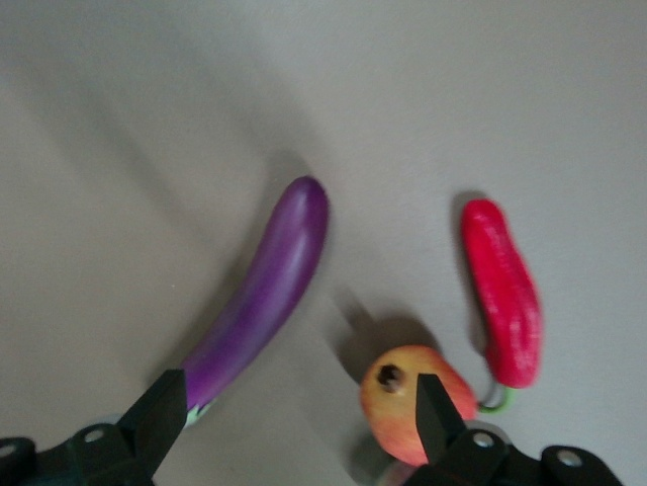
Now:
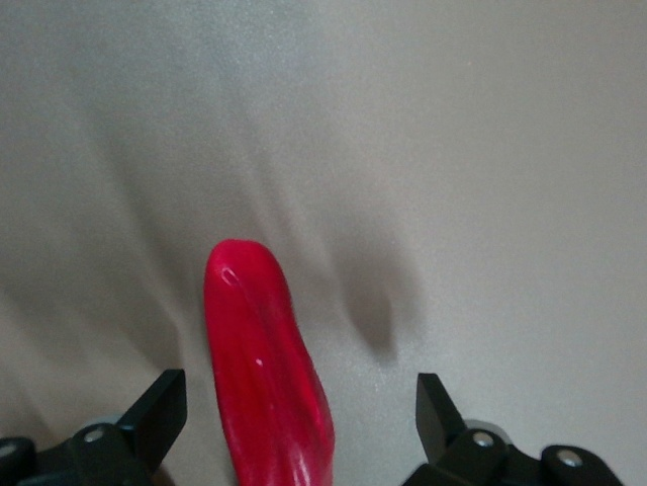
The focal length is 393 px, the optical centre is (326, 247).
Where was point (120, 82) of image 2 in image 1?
[402, 119]
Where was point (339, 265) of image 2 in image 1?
[532, 206]
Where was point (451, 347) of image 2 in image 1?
[604, 247]
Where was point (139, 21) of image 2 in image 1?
[411, 82]
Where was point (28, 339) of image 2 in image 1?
[358, 269]
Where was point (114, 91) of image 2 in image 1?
[399, 125]
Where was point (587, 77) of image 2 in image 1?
out of view
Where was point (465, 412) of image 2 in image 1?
[613, 286]
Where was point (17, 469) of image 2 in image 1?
on the gripper
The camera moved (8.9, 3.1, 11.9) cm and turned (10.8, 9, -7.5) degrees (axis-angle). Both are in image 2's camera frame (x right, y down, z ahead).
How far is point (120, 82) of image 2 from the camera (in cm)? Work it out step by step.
Match in image 1: (402, 119)
Lens distortion: small
With the camera's turn undone = (402, 119) rotated by (-10.8, -9, 7.5) degrees = (348, 205)
Parallax in x = 348 - 120 = 228 px
Pixels from centre = 348 - 326 = 22 px
Depth = (focal length × move right - pixels from centre × move ahead) / parallax = (393 × 8.9 - 22 × 11.9) / 228 = (3497.7 - 261.8) / 228 = 3235.9 / 228 = 14.2 cm
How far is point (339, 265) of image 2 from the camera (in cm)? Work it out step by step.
Match in image 1: (532, 206)
Lens distortion: small
With the camera's turn undone = (532, 206) rotated by (-10.8, -9, 7.5) degrees = (458, 302)
Parallax in x = 458 - 339 = 119 px
Pixels from centre = 458 - 326 = 132 px
Depth = (focal length × move right - pixels from centre × move ahead) / parallax = (393 × 8.9 - 132 × 11.9) / 119 = (3497.7 - 1570.8) / 119 = 1926.9 / 119 = 16.2 cm
